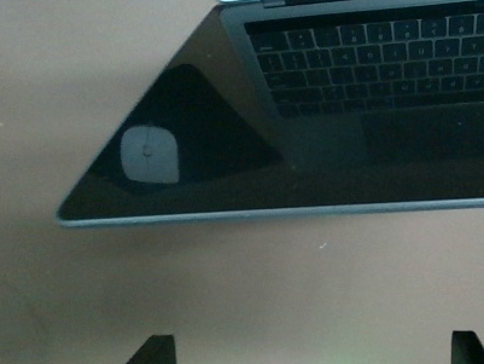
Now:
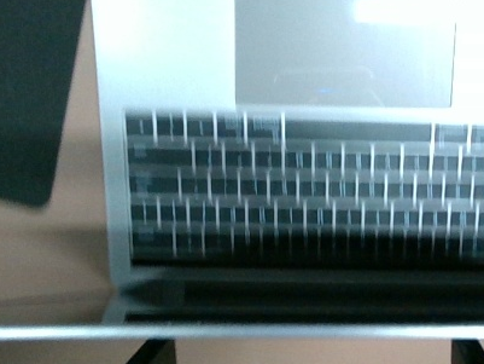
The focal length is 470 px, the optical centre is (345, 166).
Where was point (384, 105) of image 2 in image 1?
out of view
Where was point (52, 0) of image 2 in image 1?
out of view
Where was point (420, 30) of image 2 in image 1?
out of view
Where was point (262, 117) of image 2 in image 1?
out of view
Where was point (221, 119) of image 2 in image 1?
out of view
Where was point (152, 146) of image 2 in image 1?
out of view
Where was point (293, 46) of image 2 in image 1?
out of view
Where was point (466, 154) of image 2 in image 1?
out of view
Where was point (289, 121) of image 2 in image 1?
out of view
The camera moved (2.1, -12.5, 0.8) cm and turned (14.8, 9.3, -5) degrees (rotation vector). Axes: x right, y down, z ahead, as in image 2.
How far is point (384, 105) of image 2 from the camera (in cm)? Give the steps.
In image 1: out of view, so can't triangulate
Depth ~ 29.5 cm
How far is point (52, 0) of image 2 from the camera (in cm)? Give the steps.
In image 1: out of view, so can't triangulate
Depth ~ 28.4 cm
